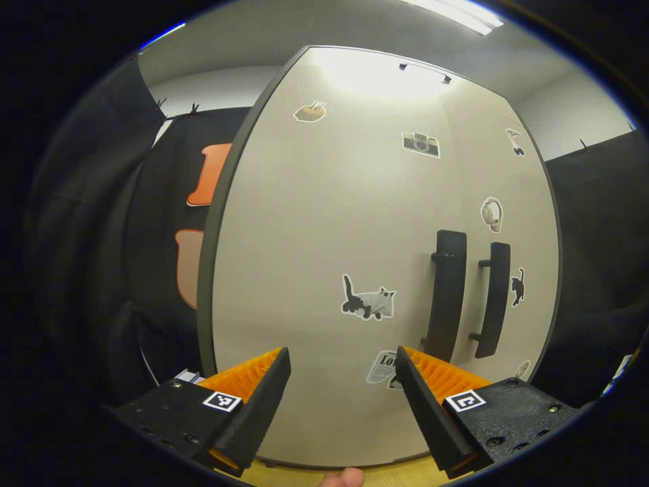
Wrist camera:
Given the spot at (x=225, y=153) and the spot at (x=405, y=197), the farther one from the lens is the spot at (x=225, y=153).
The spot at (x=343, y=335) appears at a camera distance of 0.185m.
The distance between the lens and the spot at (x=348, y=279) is 0.195m.
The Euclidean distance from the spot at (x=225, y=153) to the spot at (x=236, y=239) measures 0.712m.
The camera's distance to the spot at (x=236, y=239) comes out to 0.199m.
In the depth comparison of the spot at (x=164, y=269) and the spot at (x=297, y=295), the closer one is the spot at (x=297, y=295).
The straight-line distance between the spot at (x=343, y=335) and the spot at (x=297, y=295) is 0.060m.
